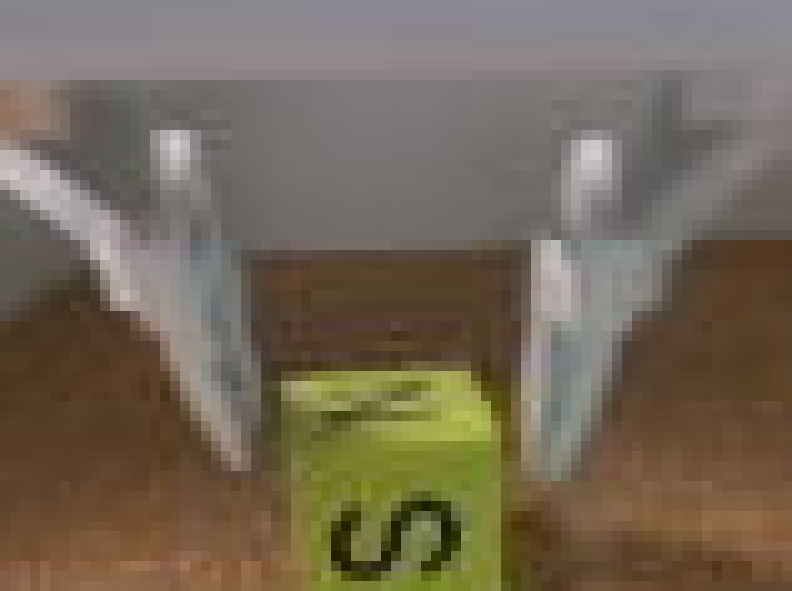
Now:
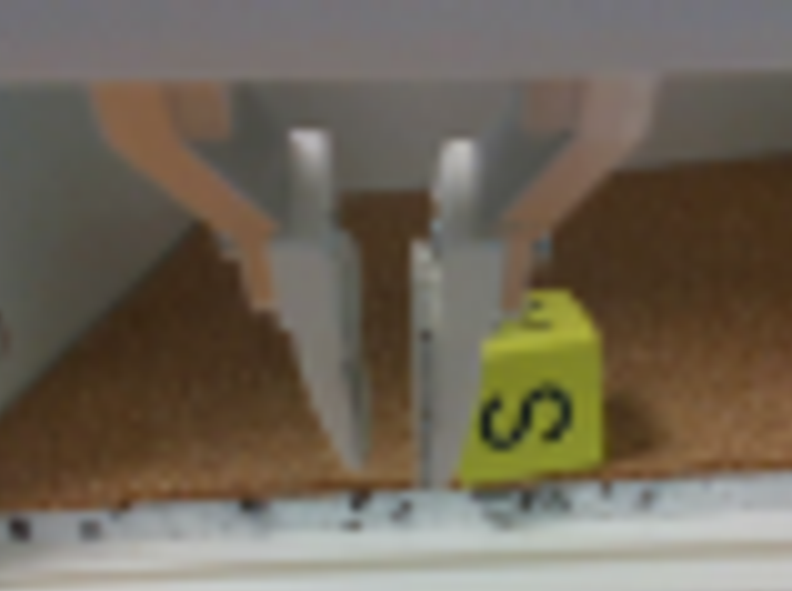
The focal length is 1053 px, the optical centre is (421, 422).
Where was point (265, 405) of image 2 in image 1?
[83, 496]
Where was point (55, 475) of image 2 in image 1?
out of view
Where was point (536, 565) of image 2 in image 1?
out of view
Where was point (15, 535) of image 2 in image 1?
out of view
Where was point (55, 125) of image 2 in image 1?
out of view
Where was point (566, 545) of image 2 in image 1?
out of view
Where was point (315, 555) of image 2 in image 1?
out of view
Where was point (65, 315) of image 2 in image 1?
out of view
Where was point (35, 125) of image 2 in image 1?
out of view
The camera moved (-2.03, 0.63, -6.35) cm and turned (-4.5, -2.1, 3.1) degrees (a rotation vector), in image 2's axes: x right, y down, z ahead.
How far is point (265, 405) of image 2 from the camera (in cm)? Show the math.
Same point in image 1: (83, 496)
Lens distortion: small
Without the rotation = (83, 496) rotated by (4.5, 2.1, -3.1) degrees = (128, 430)
Disparity in x = 128 − 265 = -137 px
Pixels from centre = 128 − 421 = -293 px
Depth = (focal length × move right − pixels from centre × move ahead) / disparity = (1053 × (-2.03) − (-293) × (-6.35)) / (-137) = (-2137.59 − 1860.55) / (-137) = -3998.14 / (-137) = 29.2 cm
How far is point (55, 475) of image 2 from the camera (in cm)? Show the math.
Same point in image 1: out of view, so can't triangulate
Depth ≈ 26.9 cm
